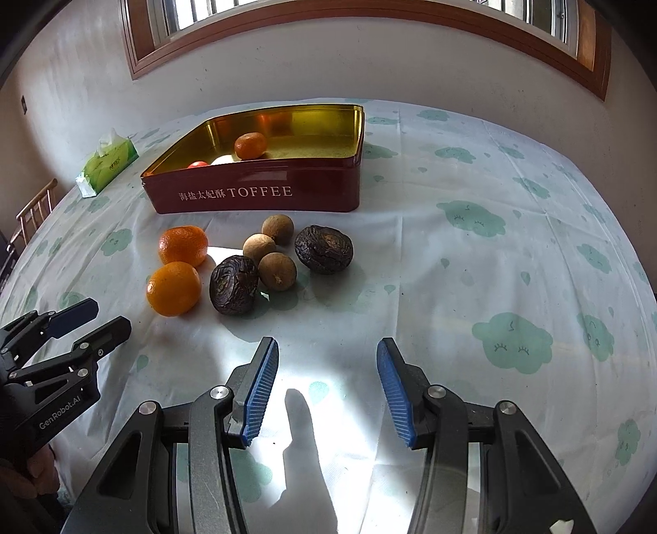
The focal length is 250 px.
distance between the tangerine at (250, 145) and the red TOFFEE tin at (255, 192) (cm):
11.1
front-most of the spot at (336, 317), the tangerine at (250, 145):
spot at (336, 317)
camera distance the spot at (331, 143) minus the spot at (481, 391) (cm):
18.3
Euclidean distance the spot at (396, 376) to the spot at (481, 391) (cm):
7.7
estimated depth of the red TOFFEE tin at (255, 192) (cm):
20.6
